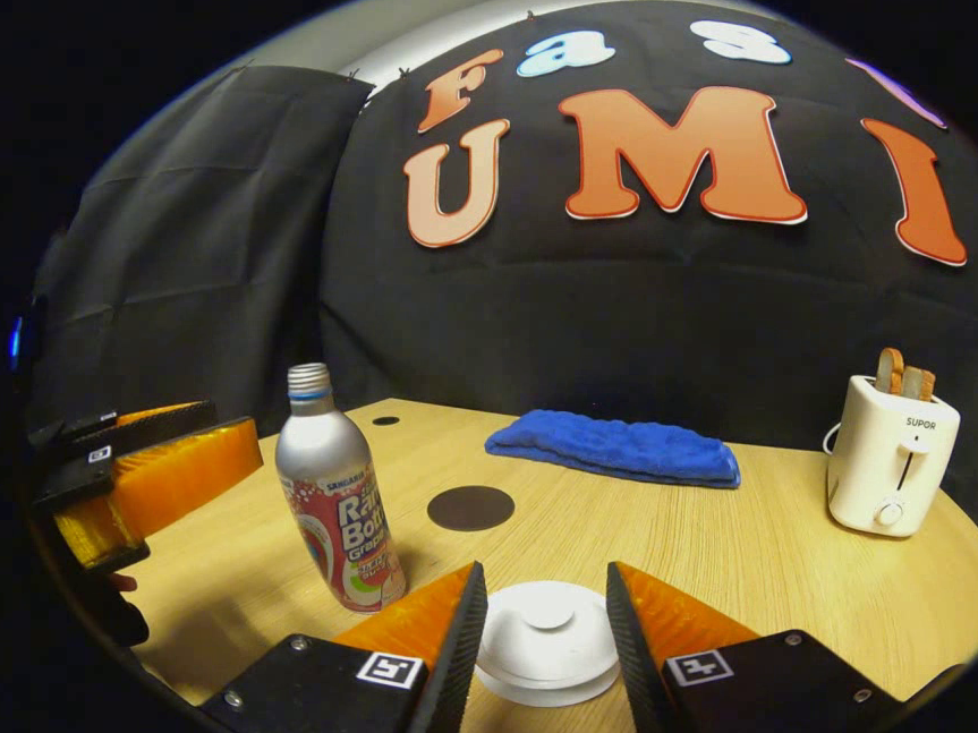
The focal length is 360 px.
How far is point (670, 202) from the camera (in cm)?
42.6
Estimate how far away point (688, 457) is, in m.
0.441
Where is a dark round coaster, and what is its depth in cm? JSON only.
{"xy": [469, 509], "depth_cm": 37.0}
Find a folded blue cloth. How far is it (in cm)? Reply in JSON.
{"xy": [613, 445], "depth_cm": 48.2}
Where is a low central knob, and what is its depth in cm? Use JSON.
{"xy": [550, 613], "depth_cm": 15.0}
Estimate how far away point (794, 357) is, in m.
0.422
